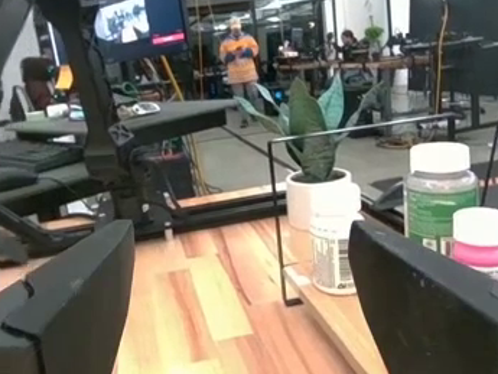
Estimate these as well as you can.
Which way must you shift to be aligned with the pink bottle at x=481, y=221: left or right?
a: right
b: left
a
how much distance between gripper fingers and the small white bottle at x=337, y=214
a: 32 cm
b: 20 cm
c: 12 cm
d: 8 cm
a
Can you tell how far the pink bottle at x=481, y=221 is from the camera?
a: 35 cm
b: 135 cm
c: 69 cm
a
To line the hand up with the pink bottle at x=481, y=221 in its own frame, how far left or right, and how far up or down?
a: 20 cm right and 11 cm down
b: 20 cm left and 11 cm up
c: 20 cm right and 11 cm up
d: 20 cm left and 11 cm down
a
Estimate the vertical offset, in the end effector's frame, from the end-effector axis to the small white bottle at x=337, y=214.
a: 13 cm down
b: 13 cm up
a
